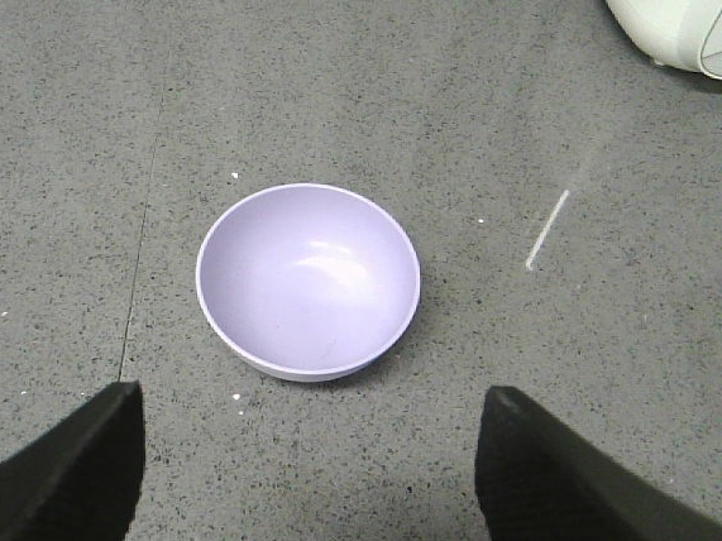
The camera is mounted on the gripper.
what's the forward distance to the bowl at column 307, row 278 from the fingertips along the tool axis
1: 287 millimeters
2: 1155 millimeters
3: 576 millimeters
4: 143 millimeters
1

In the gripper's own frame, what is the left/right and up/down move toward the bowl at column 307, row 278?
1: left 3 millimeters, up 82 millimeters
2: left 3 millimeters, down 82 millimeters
2

